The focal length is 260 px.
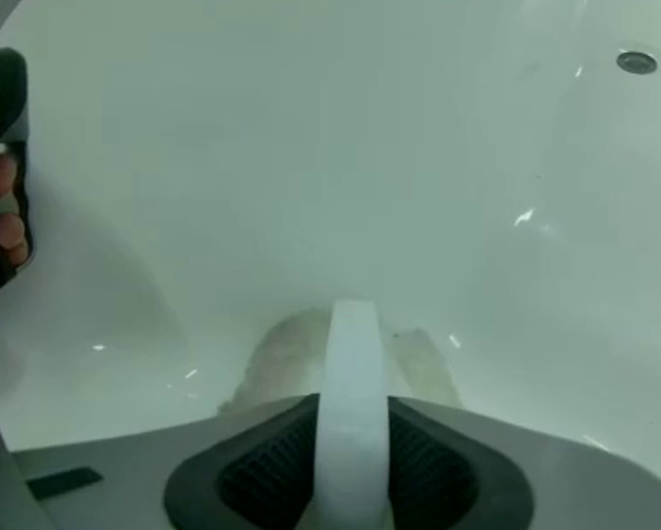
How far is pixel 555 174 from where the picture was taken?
0.740 feet

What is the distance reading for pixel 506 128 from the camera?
237 mm

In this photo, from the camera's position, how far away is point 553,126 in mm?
234

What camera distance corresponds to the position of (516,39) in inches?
9.01

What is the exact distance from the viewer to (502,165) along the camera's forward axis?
0.771 feet

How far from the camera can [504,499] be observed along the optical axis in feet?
0.13

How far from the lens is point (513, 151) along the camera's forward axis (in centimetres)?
23.5

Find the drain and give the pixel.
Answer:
(637,62)

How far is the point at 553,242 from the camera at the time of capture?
0.21 m
